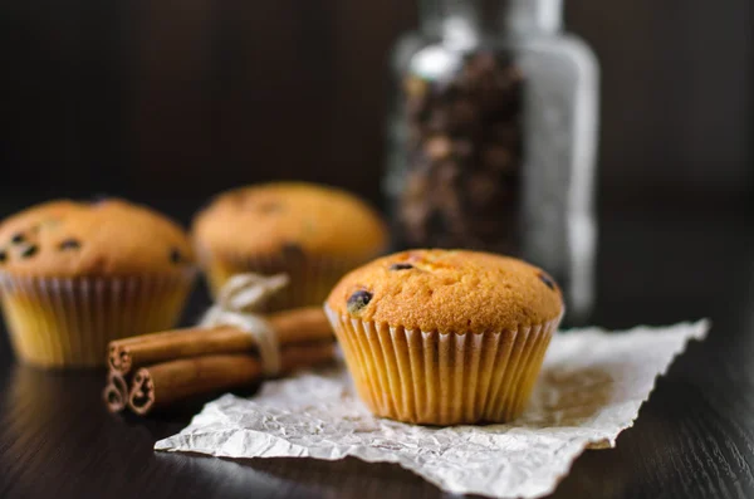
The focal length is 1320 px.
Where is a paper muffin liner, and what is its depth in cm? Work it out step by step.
Location: (441, 371)
Opposite edges: (346, 361), (537, 373)
Apparent size = sqrt((537 - 346)^2 + (373 - 361)^2) = 191 px
Physical size ≈ 5.7 cm
Depth = focal length * physical size / apparent size = 1320 * 5.7 / 191 = 39.4 cm
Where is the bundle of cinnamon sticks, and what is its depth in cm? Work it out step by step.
Location: (209, 360)
Opposite edges: (108, 382), (332, 334)
Apparent size = sqrt((332 - 108)^2 + (382 - 334)^2) = 229 px
Physical size ≈ 7.2 cm
Depth = focal length * physical size / apparent size = 1320 * 7.2 / 229 = 41.5 cm
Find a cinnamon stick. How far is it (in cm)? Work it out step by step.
Location: (214, 339)
Opposite edges: (108, 357), (327, 322)
Apparent size = sqrt((327 - 108)^2 + (357 - 322)^2) = 222 px
Physical size ≈ 7.1 cm
Depth = focal length * physical size / apparent size = 1320 * 7.1 / 222 = 42.2 cm
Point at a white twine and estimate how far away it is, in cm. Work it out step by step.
Location: (246, 313)
Opposite edges: (234, 275), (274, 375)
Apparent size = sqrt((274 - 234)^2 + (375 - 275)^2) = 108 px
Physical size ≈ 3.7 cm
Depth = focal length * physical size / apparent size = 1320 * 3.7 / 108 = 45.2 cm
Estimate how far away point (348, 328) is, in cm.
40.3
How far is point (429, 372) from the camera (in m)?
0.392
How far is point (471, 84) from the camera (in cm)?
52.8
